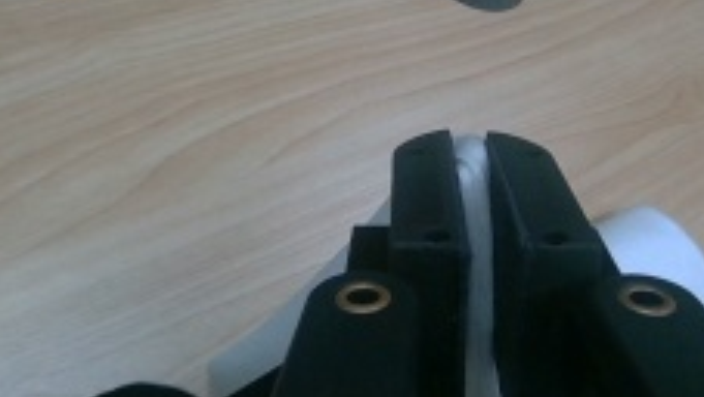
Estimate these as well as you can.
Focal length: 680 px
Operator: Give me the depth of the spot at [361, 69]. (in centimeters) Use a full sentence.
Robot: Measured from the camera, the spot at [361, 69] is 28.3 centimeters away.
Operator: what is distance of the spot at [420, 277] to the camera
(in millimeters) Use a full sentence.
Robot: From the viewpoint of this photo, the spot at [420, 277] is 79 millimeters away.
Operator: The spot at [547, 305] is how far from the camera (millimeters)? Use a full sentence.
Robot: Relative to the camera, the spot at [547, 305] sits at a depth of 76 millimeters.
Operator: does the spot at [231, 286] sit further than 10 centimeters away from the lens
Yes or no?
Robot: yes
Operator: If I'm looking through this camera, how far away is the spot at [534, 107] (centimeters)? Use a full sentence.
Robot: In camera coordinates, the spot at [534, 107] has a depth of 28.9 centimeters.
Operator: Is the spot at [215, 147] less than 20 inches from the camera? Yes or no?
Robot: yes
